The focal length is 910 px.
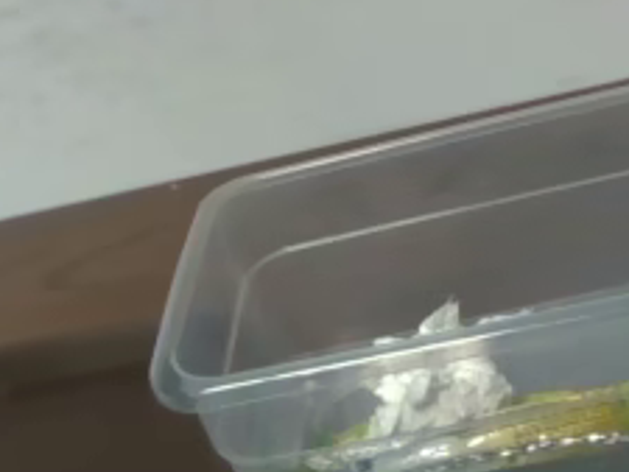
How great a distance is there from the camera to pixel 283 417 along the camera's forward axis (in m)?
0.249

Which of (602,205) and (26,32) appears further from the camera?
(26,32)

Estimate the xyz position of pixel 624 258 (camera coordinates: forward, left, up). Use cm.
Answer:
(35.8, -12.5, -0.9)

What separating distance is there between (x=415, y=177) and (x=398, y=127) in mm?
277

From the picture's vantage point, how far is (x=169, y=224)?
0.582 metres

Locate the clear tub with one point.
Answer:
(320, 289)

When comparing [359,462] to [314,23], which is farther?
[314,23]

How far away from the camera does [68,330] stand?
1.642ft

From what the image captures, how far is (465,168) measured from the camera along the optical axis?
0.343 m

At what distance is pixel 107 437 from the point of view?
0.405m

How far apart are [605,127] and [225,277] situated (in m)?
0.152

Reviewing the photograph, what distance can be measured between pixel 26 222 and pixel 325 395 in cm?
45.5

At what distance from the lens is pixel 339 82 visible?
23.72 inches

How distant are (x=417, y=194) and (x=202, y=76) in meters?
0.297

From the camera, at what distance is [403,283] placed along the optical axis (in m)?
0.363

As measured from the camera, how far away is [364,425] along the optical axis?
0.824ft

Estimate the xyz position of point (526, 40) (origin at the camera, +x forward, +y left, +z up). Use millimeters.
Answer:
(581, -138, 126)
